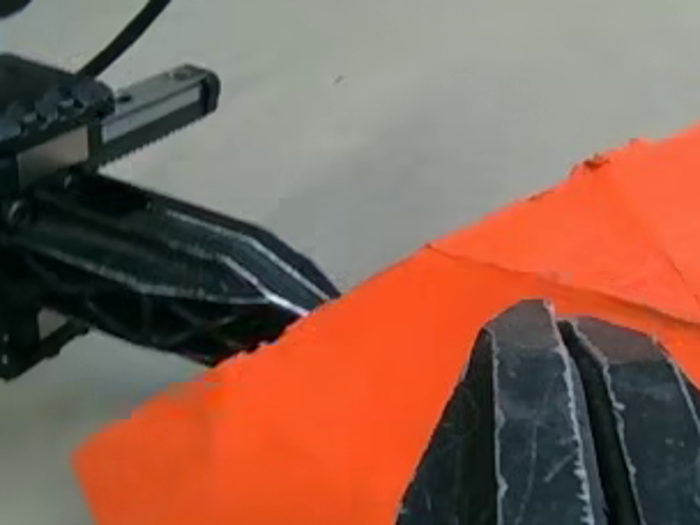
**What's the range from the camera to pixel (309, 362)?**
I'd say 6.9 inches.

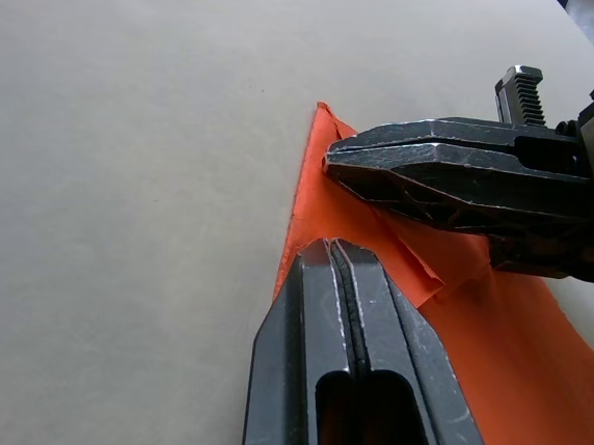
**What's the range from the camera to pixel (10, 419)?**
I'd say 2.8 inches.

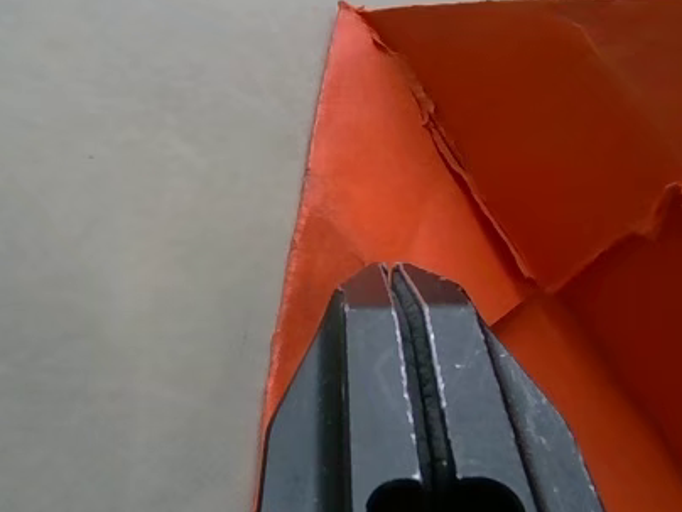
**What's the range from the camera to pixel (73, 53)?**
I'd say 4.7 inches.

